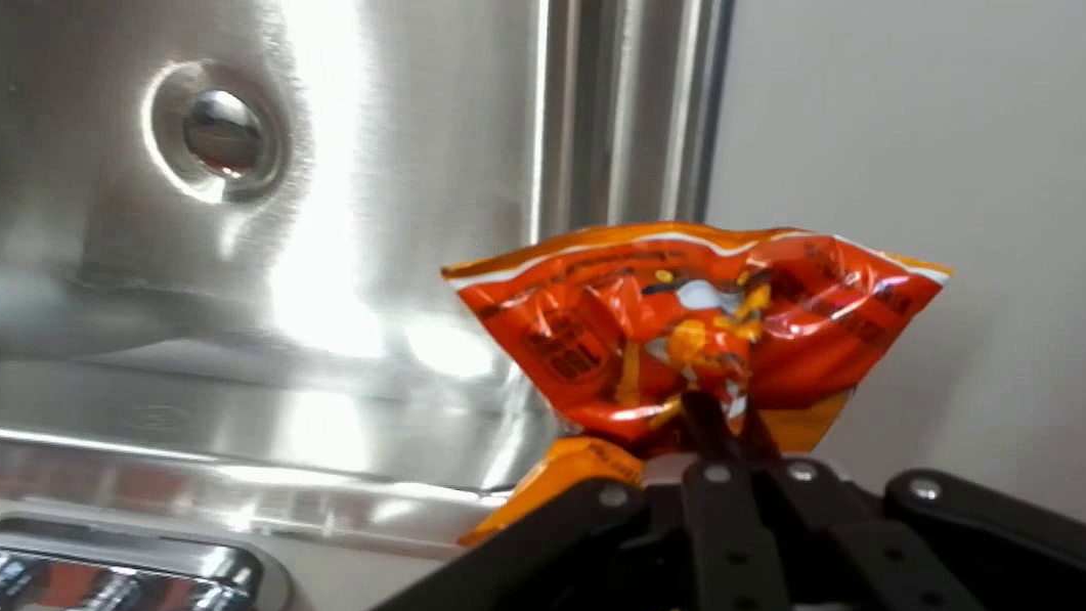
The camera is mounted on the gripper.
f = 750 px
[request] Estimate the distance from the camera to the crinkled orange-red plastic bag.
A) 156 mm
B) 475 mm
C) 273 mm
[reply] A
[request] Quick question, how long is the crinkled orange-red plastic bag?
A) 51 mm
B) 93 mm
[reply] B
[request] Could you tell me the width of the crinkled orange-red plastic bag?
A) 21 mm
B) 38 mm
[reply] B
